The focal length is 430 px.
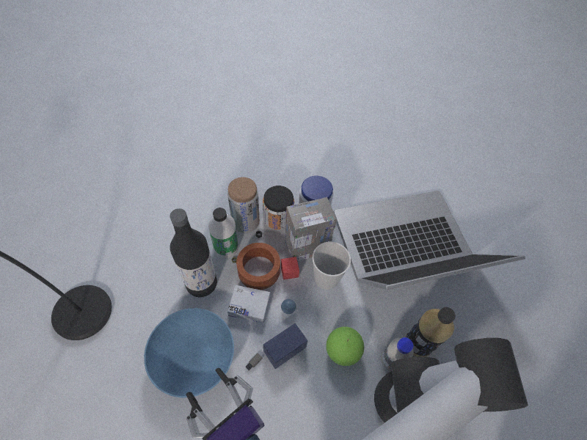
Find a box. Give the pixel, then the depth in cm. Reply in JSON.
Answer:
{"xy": [249, 303], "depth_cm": 98.3}

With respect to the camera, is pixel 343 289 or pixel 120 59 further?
pixel 120 59

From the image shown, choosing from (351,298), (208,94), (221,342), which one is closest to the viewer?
(221,342)

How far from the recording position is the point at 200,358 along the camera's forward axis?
937 mm

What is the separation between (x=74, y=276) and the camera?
1033mm

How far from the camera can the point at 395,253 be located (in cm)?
108.7

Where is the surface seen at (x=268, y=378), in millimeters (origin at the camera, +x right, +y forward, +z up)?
(-55, 924, -344)

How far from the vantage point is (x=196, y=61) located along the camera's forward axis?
1.474 metres

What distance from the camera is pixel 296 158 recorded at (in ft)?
4.134

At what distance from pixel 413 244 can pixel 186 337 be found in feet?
1.982

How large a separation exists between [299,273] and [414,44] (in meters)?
1.041

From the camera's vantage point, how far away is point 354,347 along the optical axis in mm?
894

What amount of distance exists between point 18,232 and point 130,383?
50.7 cm

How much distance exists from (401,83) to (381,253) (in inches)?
26.78

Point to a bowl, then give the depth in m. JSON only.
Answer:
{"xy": [188, 352], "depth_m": 0.943}

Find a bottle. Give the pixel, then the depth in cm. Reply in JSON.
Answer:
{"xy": [191, 256], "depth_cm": 85.4}

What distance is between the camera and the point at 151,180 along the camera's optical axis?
3.922ft

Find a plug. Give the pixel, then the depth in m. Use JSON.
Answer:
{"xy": [254, 361], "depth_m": 0.932}

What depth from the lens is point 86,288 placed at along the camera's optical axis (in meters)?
0.998

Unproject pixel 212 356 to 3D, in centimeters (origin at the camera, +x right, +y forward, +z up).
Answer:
(-17.8, 94.0, -30.0)

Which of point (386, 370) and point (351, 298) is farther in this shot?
point (351, 298)
